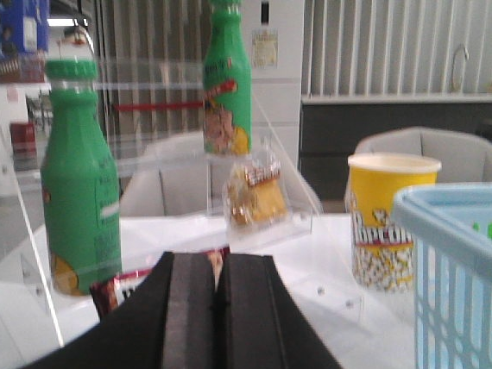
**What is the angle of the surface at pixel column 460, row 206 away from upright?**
roughly 14 degrees

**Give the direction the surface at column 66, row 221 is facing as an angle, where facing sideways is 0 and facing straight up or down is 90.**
roughly 0 degrees

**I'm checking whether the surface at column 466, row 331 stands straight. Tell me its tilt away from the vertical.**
roughly 9 degrees

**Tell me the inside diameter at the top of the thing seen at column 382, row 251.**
roughly 0.099 m

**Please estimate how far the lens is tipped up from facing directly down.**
roughly 77 degrees

